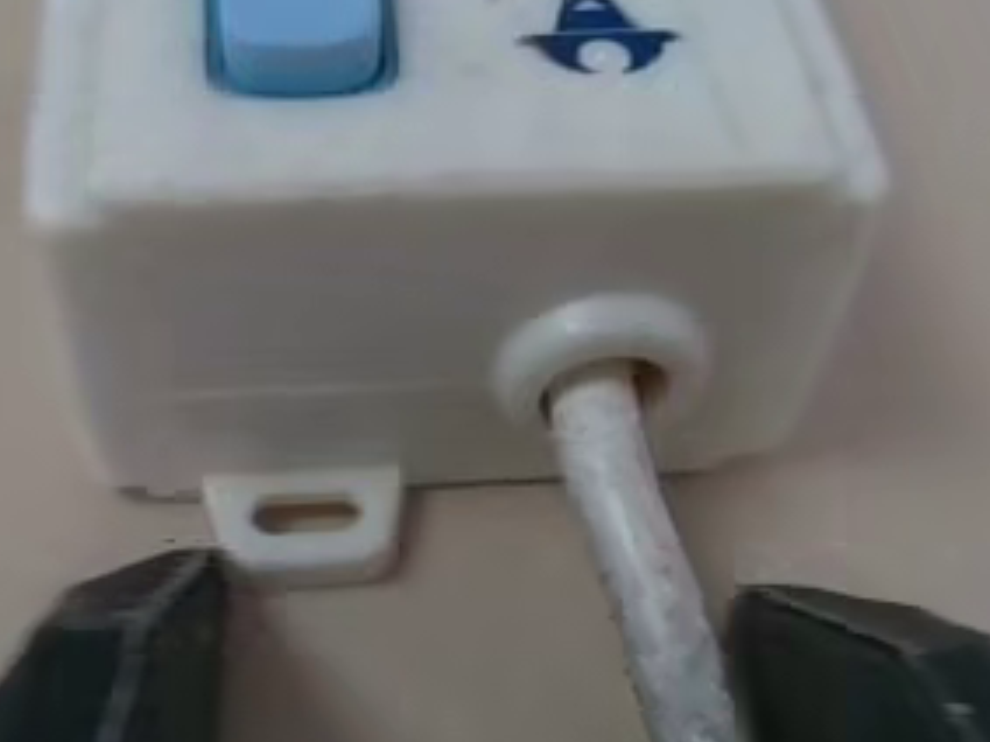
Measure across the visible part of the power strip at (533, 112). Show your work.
Actual span: about 5.8 cm
Endpoints: (36, 112), (862, 112)
Span in the image = 862 - 36 = 826 px
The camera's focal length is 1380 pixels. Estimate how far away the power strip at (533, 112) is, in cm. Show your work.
Depth = focal length * actual span / span in the image = 1380 * 5.8 / 826 = 9.7 cm
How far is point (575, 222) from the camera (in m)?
0.093
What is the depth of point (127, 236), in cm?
9.0
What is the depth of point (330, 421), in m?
0.105
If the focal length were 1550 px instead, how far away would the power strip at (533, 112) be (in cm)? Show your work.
Depth = focal length * actual span / span in the image = 1550 * 5.8 / 826 = 10.9 cm
